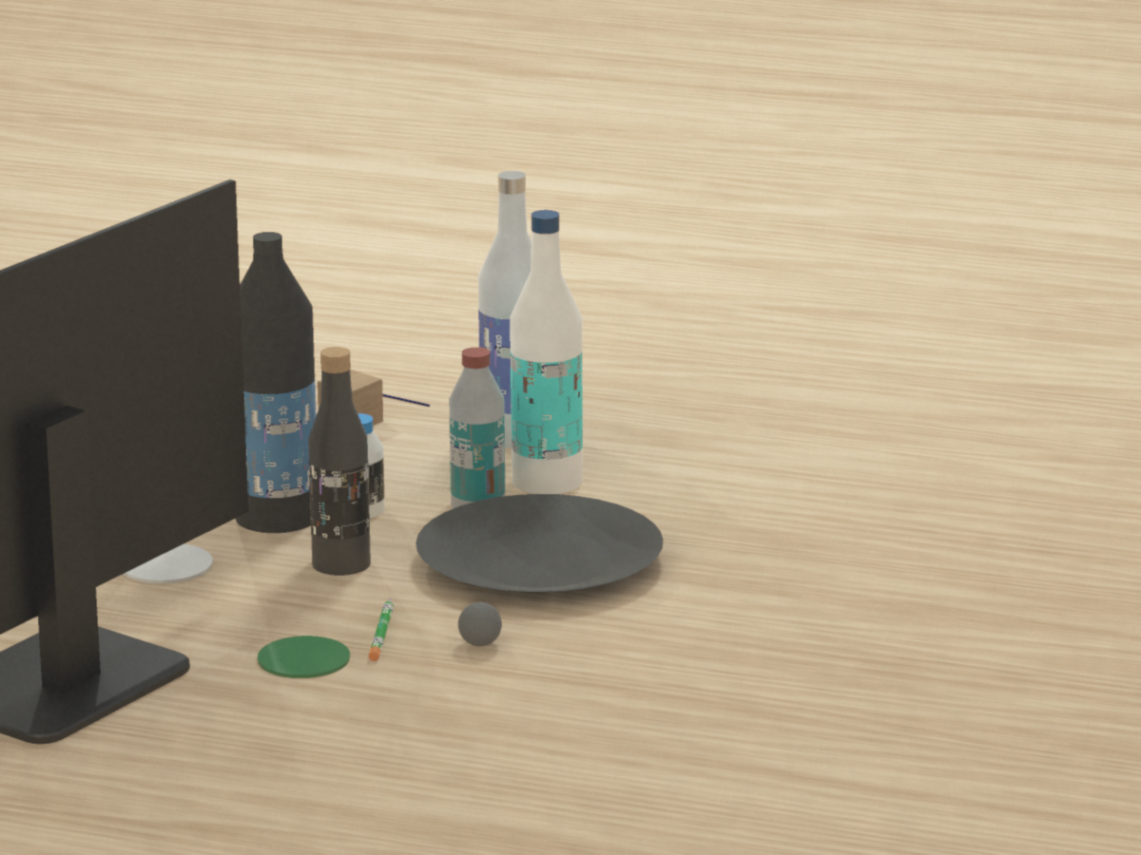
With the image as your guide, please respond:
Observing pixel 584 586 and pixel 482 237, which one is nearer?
pixel 584 586

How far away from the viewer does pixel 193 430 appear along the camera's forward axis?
3.93 m

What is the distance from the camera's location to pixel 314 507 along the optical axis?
4073 mm

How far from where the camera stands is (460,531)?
4.16 meters

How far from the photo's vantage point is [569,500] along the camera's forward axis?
421.3 centimetres

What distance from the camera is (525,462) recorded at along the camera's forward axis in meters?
4.28

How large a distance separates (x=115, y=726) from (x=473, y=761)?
1.129ft

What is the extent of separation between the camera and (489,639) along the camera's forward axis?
153.93 inches

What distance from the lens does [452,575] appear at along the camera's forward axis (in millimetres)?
4035

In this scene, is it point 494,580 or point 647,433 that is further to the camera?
point 647,433

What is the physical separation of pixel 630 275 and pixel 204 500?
1.08 metres

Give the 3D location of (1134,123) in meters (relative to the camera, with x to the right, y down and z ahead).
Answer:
(0.768, -0.415, 5.490)

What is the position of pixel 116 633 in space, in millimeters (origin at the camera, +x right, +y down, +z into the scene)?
(-443, 201, 3936)

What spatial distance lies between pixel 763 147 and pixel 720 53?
0.45m

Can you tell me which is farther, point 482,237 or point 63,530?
point 482,237

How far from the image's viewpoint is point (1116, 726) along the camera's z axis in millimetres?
3754

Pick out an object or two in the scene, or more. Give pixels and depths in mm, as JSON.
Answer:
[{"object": "coaster", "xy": [303, 656], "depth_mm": 3897}, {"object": "monitor", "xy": [112, 445], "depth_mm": 3833}]

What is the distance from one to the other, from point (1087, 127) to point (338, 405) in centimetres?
175.7
